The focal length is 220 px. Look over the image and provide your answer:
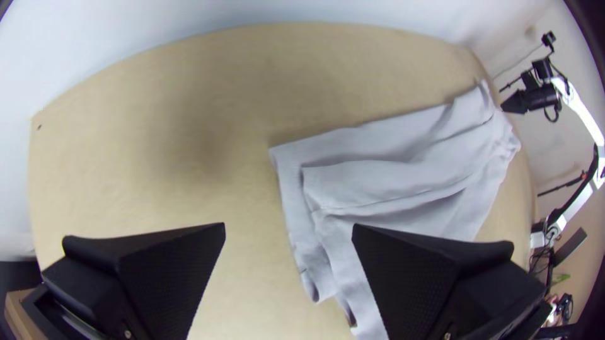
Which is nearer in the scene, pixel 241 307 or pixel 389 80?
pixel 241 307

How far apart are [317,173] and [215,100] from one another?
108 millimetres

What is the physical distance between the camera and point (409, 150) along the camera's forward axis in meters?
0.218

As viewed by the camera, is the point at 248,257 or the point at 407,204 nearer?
the point at 248,257

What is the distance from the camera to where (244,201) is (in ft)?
0.524

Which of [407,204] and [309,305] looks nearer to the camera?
[309,305]

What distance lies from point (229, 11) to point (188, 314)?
0.280 m

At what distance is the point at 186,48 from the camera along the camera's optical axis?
0.185 m

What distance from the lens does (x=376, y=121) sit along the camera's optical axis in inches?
8.48

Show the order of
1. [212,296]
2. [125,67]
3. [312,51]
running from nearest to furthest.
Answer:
1. [212,296]
2. [125,67]
3. [312,51]

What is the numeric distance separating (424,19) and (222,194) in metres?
0.568

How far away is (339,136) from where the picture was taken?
197 mm

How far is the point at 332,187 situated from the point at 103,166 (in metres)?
0.196

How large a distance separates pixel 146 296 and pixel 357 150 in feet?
0.636

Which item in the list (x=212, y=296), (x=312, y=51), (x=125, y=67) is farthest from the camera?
(x=312, y=51)

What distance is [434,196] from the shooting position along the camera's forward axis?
0.684ft

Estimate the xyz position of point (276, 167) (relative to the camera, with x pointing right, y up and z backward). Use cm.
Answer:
(-1.0, 0.4, -17.3)

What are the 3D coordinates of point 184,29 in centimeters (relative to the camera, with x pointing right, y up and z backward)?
(-12.0, 16.4, -19.0)

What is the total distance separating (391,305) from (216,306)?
122 millimetres

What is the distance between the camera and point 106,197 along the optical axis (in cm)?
12.9

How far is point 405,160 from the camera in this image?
207 mm

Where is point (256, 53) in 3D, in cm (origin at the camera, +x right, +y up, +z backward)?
(-3.4, 12.6, -20.4)

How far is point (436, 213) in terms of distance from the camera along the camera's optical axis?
0.205 metres
